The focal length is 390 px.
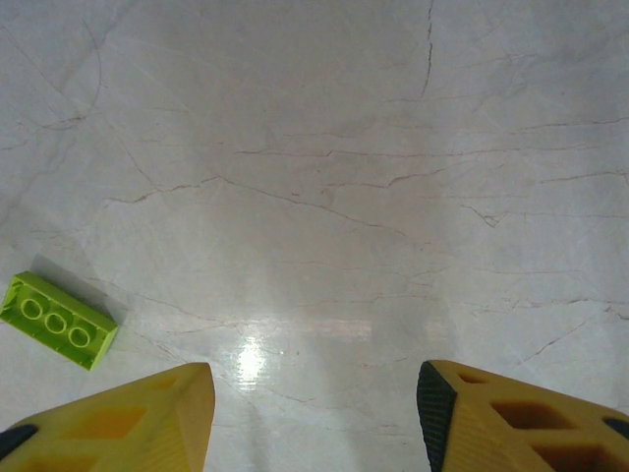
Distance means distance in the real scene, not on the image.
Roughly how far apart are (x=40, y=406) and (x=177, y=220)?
6.51 inches

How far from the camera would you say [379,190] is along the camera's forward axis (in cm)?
20.0

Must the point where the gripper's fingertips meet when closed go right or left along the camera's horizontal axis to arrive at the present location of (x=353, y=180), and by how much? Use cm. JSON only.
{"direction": "right", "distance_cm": 2.1}

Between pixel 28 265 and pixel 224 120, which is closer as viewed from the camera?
pixel 224 120

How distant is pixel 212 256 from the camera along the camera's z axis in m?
0.218

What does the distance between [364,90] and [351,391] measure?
168mm

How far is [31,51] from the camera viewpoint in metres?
0.202

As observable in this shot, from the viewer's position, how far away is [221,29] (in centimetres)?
19.1

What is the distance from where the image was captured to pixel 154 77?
199mm

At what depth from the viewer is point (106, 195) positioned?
216mm

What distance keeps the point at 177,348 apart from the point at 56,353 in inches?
3.22

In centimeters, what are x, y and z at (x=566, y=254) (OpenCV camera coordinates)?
(13.3, 0.9, 19.8)

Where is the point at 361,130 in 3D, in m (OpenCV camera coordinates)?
(0.026, -0.054, 0.194)

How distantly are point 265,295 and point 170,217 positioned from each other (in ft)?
0.226

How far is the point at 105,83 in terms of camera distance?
202 millimetres

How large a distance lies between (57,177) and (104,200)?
0.098 feet

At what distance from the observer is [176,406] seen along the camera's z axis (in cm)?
7.0

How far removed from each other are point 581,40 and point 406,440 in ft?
0.753

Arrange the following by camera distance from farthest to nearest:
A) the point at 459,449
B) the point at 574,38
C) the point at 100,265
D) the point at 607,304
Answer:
the point at 100,265 → the point at 607,304 → the point at 574,38 → the point at 459,449

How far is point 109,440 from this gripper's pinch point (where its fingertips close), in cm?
4.7

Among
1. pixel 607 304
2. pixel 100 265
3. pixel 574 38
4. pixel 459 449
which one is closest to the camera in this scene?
pixel 459 449

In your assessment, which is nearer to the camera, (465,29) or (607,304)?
(465,29)

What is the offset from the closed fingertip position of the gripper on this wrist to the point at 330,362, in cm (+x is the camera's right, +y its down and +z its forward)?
(1.1, 3.8, 13.2)

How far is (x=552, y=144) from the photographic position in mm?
187

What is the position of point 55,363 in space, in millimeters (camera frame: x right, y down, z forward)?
(-163, 81, 245)

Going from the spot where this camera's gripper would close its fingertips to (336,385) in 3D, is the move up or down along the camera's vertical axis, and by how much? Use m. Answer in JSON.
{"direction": "down", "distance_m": 0.053}

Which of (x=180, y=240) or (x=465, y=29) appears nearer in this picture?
(x=465, y=29)
